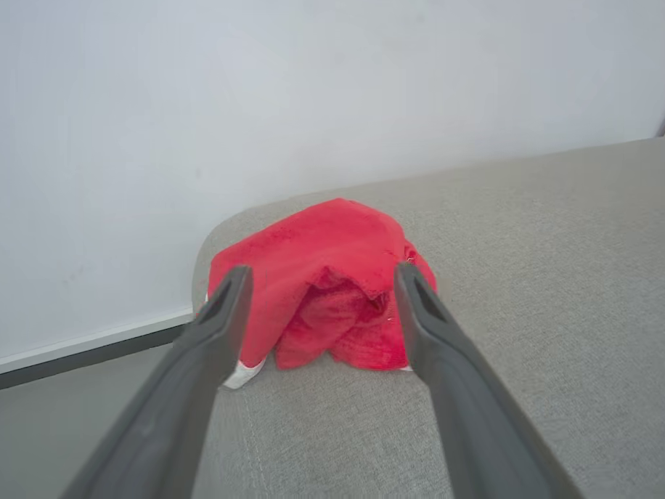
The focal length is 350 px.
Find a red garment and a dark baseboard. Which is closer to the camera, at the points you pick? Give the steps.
Red garment: pixel (324, 256), depth ~ 24.4 cm
Dark baseboard: pixel (49, 367), depth ~ 64.1 cm
Compare the depths: 24.4 < 64.1
Closer to the camera: red garment
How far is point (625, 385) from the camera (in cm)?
26.3
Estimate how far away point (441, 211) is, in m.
0.461
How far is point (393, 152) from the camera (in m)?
0.652
